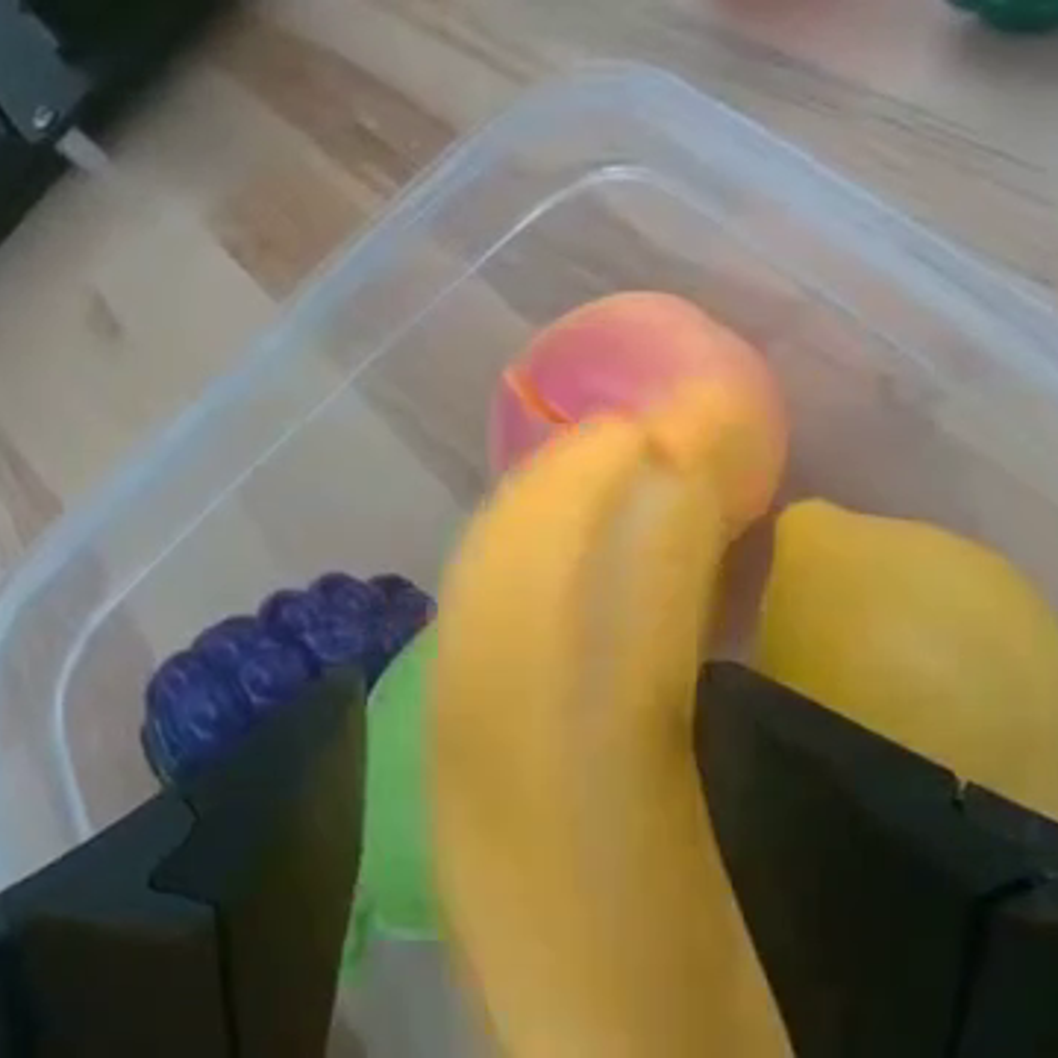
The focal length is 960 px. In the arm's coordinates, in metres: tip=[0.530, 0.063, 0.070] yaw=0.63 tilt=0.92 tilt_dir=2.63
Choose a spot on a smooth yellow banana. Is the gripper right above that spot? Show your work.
Smooth yellow banana: pixel (601, 733)
Spot straight below the gripper: (533, 697)
Offset right in the picture ≈ 0.006 m
Offset up in the picture ≈ -0.004 m
Picture right, in the arm's axes = (cos(yaw), sin(yaw)) = (cos(0.63), sin(0.63)) = (0.808, 0.589)
Picture up, in the arm's axes = (-sin(yaw), cos(yaw)) = (-0.589, 0.808)
Move = offset right × picture right + offset up × picture up = 0.006 × (0.808, 0.589) + (-0.004) × (-0.589, 0.808) = (0.007, 0.000) m
Goal = tip + move = (0.530, 0.063) + (0.007, 0.000) = (0.537, 0.063) m
Length of the move = √(0.007² + 0.000²) = 0.007 m
Lined up (within 0.02 m)? 0.007 < 0.02, so yes
